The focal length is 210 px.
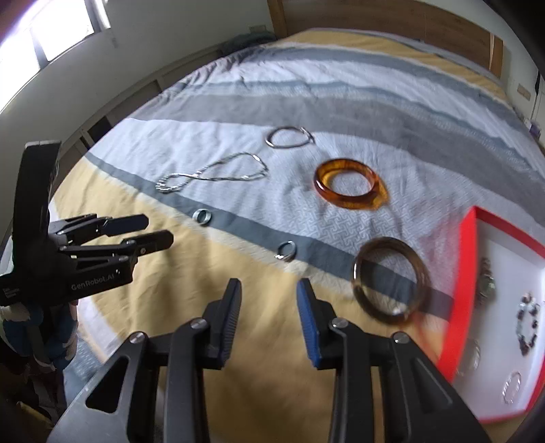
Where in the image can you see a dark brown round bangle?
(390,279)

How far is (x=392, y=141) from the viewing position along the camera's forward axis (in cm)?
24.9

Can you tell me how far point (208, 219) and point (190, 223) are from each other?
0.025 m

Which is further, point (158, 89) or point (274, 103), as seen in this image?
point (158, 89)

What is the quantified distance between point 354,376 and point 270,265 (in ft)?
0.456

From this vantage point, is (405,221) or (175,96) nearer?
(405,221)

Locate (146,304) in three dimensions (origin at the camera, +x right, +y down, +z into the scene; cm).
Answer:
(-12.9, 7.9, 18.2)

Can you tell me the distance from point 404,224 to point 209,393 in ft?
0.780

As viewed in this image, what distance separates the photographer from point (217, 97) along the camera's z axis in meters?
0.470

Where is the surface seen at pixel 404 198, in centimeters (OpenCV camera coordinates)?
(15.0, -3.5, 19.6)

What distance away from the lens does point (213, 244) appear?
21.0 cm

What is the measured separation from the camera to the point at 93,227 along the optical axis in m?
0.155

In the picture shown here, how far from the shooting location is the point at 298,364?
132 millimetres

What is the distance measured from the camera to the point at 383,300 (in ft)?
0.482

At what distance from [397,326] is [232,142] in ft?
1.068

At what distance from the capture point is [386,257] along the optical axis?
0.166 m

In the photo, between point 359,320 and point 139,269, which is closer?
point 359,320

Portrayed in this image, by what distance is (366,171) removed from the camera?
0.223 m
